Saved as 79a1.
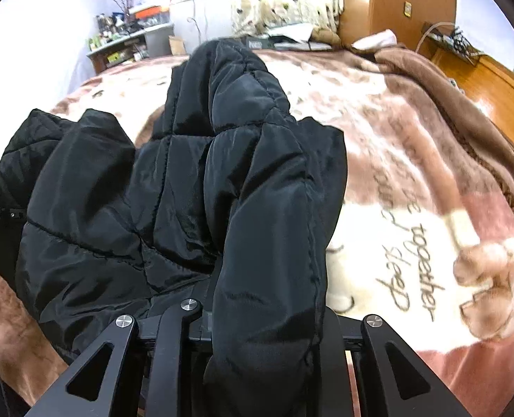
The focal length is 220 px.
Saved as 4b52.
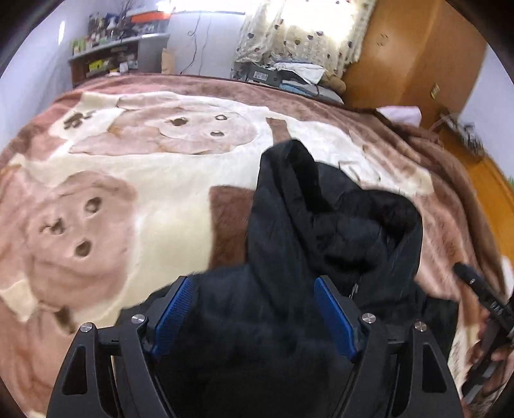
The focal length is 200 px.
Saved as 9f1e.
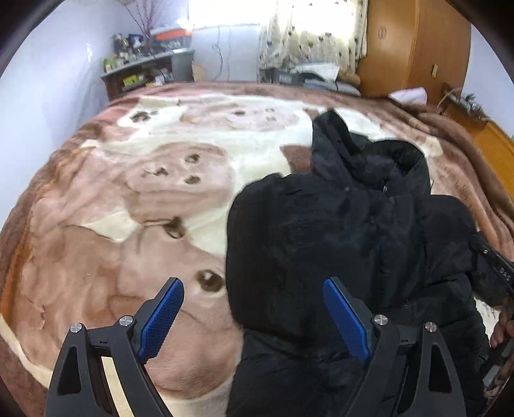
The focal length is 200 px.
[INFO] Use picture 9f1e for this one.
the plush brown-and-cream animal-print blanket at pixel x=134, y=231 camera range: 11.3 inches.
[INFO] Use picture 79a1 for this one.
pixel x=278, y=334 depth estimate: 2.4 inches.
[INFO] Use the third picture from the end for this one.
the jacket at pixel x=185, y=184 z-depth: 5.3 inches.
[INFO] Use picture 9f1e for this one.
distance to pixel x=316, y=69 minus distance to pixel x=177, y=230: 33.6 inches.
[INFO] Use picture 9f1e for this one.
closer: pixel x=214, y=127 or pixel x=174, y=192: Pixel x=174, y=192.
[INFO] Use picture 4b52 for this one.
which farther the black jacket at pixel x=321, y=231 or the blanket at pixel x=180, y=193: The blanket.
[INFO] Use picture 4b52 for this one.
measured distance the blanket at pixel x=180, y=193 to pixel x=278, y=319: 9.1 inches.
